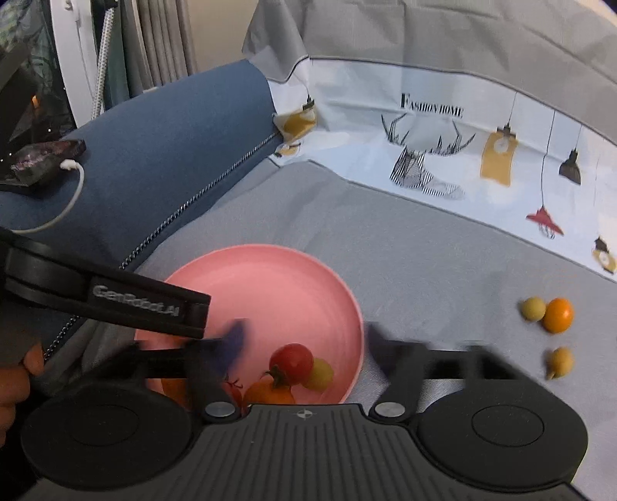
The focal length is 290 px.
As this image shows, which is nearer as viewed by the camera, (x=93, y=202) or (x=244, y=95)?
(x=93, y=202)

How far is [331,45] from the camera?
41.2cm

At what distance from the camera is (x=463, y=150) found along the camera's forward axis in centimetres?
42.1

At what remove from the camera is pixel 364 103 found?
466 mm

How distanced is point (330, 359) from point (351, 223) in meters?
0.18

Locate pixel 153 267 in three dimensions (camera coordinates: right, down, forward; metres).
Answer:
(-0.161, 0.009, 0.274)

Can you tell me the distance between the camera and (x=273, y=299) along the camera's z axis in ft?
0.86

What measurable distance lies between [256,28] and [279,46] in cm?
9.4

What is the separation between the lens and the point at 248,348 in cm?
23.1

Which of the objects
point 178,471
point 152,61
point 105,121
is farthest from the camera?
point 152,61

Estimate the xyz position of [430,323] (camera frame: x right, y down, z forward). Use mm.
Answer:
(115, 61, 246)

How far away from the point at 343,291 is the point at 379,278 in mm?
60

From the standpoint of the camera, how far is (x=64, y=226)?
0.603 feet

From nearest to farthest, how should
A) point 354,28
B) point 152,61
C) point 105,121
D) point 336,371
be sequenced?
point 336,371 < point 105,121 < point 354,28 < point 152,61

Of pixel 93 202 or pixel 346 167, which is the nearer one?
pixel 93 202

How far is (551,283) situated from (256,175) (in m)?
0.44

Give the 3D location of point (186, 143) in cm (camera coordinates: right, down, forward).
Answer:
(-14.3, -13.8, 30.5)

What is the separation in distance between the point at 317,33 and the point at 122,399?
0.57 meters

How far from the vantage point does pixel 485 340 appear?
0.745 ft

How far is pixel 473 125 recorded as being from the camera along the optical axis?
38.4cm

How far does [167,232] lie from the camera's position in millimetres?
312

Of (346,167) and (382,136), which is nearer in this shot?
(346,167)

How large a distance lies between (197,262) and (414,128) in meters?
0.41
